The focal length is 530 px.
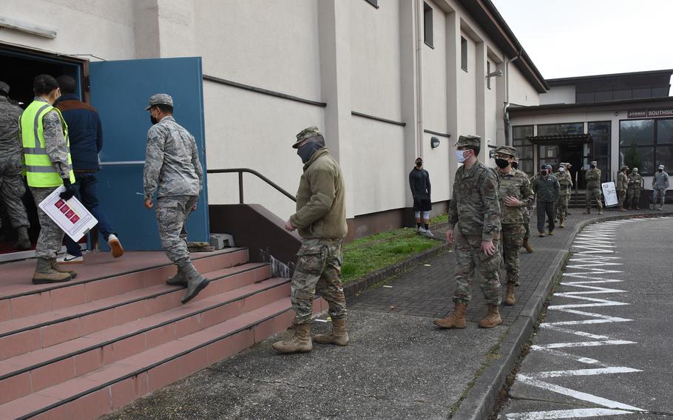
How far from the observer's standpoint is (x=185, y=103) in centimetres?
657

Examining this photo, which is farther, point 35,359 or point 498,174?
point 498,174

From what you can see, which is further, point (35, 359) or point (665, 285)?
point (665, 285)

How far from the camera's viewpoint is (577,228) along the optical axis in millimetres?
16156

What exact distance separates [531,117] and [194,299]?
25596 millimetres

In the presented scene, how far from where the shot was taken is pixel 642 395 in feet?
13.7

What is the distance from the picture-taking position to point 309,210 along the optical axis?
481cm

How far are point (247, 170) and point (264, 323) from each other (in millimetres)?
2349

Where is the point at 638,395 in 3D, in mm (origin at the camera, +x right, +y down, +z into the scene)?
(2403, 1473, 4188)

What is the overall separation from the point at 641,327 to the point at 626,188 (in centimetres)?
1921

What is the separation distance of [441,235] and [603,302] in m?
6.70

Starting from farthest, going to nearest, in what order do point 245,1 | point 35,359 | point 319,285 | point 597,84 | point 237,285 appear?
point 597,84 → point 245,1 → point 237,285 → point 319,285 → point 35,359

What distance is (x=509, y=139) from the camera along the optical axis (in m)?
27.5

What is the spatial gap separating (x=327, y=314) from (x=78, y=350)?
313cm

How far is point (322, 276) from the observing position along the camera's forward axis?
5.10 m

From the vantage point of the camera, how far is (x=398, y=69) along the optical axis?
1538 centimetres

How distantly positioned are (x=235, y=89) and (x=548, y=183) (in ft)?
29.1

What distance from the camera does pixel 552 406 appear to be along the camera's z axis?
405cm

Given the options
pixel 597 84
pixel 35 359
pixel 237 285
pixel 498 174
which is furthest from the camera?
pixel 597 84

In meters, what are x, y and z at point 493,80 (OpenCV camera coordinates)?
(7.98, -6.55, 26.73)

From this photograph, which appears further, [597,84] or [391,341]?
[597,84]

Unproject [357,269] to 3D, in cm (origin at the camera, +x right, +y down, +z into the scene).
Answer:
(35, 98, 868)

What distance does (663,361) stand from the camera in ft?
16.2
